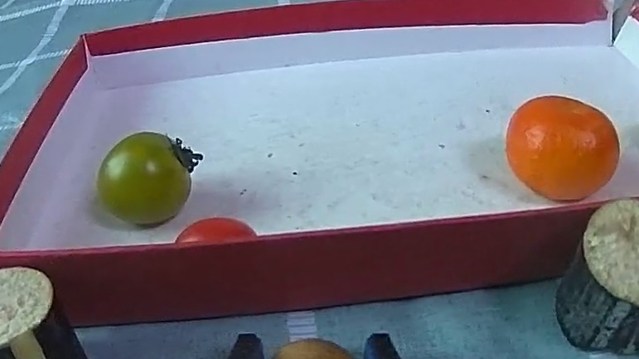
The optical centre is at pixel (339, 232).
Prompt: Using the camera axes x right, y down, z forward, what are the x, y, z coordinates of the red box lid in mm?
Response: -19, 20, 174

